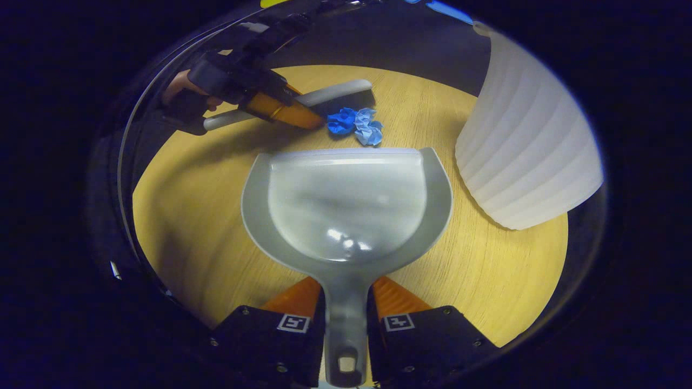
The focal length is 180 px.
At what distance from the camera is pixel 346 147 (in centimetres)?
23.1

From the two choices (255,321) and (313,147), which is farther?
(313,147)

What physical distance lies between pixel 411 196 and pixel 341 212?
70 millimetres

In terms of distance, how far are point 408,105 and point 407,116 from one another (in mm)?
48

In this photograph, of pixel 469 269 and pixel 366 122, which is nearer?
pixel 469 269

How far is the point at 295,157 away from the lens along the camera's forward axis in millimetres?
181

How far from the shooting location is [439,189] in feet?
0.481

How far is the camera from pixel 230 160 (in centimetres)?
24.2

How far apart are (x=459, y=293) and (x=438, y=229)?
0.327 ft

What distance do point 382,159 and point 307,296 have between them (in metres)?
0.157

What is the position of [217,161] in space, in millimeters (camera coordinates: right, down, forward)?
(-219, -100, 246)

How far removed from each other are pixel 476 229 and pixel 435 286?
0.295 feet

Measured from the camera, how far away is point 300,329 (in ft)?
0.202

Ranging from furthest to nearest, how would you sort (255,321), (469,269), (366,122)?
(366,122)
(469,269)
(255,321)

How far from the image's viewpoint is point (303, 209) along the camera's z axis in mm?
168

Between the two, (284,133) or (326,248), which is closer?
(326,248)

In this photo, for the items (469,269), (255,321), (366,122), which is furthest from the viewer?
(366,122)

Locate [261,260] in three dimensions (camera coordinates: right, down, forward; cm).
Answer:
(-9.0, 6.2, 18.0)

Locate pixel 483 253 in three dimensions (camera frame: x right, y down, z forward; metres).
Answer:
(0.166, 0.056, 0.154)

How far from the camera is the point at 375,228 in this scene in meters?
0.157

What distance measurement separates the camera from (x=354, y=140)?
23.3cm

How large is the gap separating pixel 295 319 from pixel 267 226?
10.7 cm

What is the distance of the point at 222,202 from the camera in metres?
0.213
